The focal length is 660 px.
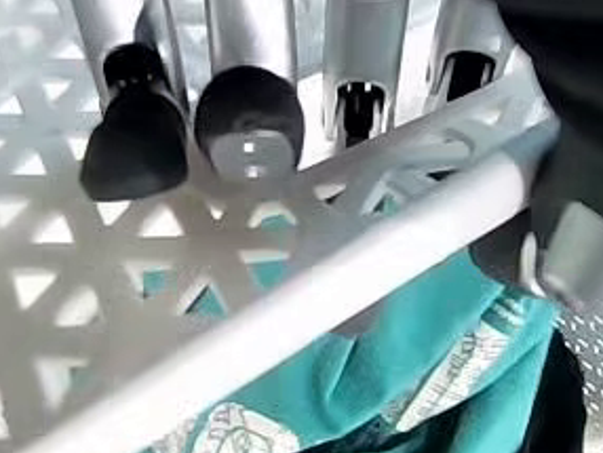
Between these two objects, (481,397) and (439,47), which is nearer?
(439,47)

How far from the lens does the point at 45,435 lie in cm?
7.6

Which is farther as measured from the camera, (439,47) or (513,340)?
(513,340)

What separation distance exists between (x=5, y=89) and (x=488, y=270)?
0.102 meters

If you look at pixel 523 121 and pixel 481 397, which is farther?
pixel 481 397

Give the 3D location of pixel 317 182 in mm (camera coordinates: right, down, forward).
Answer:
(2, -7, 105)

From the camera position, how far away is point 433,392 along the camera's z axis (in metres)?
0.240

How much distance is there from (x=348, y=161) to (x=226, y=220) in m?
0.022

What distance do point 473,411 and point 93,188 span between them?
0.202m

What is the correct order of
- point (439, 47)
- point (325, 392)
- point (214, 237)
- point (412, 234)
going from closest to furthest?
point (412, 234) < point (214, 237) < point (439, 47) < point (325, 392)

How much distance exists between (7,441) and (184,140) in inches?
2.00

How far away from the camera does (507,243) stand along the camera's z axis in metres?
0.093

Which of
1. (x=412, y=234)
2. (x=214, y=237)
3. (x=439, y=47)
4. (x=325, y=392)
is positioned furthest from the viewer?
(x=325, y=392)

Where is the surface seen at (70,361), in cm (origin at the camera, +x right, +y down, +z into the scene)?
(-3.2, 1.9, 9.3)

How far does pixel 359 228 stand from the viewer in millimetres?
84

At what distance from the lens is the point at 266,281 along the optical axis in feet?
0.307

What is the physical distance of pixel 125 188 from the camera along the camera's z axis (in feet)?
0.339

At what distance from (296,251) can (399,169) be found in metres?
0.021

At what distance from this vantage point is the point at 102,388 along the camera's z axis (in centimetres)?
7.6

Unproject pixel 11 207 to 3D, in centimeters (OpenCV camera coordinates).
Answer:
(-5.0, -0.3, 11.6)

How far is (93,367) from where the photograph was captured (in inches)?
3.63

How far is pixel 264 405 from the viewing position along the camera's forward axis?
225mm

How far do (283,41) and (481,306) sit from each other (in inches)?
5.43
